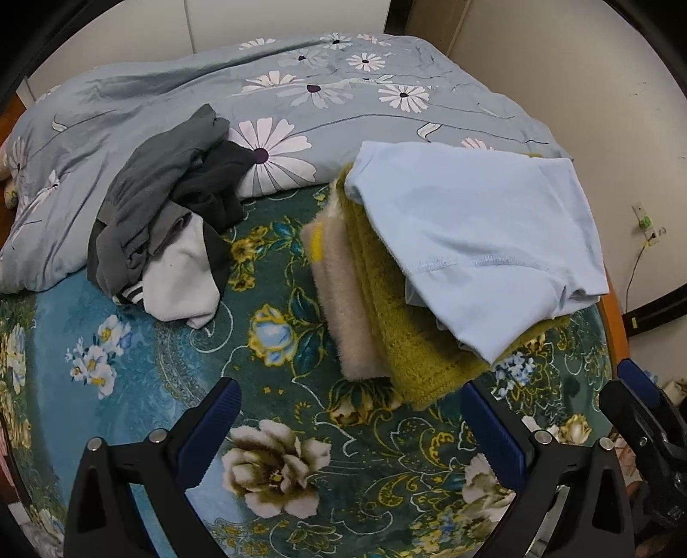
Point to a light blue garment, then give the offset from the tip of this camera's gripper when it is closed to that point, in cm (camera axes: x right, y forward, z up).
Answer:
(481, 232), offset (9.7, 3.3, 8.1)

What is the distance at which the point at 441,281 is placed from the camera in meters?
0.15

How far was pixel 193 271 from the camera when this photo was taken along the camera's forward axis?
0.32 m

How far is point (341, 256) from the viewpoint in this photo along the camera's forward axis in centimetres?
23.1

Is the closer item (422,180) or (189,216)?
(422,180)

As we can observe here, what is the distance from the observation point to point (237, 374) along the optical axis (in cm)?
32.7

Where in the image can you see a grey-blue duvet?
[172,95]

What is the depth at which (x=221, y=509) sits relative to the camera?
0.26 m

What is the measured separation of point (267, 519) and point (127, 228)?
1.492ft

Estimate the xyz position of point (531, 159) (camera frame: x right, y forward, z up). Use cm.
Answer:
(18.3, 18.2, 13.4)

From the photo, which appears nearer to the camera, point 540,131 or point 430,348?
point 430,348

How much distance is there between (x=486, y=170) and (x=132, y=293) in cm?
44.9

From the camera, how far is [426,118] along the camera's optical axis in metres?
0.46

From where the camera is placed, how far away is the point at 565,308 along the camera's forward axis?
0.16 m

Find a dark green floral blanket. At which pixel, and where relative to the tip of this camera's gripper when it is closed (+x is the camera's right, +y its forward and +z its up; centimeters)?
(301,429), offset (-5.5, 18.1, -13.6)

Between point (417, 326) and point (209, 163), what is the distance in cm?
37.2

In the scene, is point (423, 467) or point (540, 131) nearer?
point (423, 467)

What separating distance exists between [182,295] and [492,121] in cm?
75.7

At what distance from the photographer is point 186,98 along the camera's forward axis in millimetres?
442

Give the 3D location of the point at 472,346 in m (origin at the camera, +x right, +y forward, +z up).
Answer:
(0.074, 0.137, -0.027)
